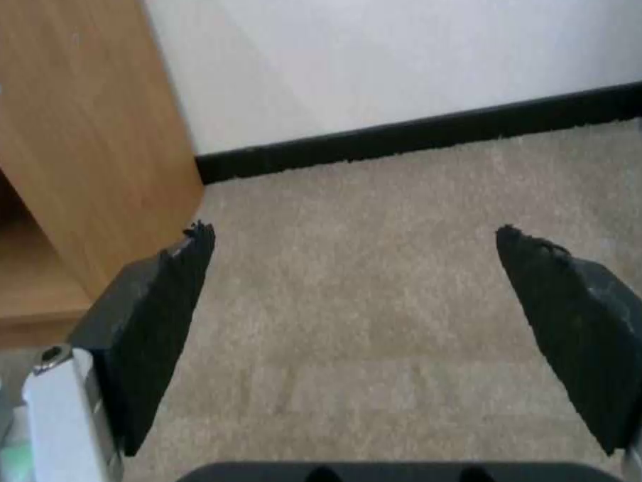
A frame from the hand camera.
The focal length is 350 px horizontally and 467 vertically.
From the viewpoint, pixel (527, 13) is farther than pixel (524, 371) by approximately 162 mm.
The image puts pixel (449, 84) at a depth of 607 mm.
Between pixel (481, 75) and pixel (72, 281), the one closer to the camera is pixel (72, 281).
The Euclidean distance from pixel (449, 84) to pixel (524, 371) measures 394 mm.
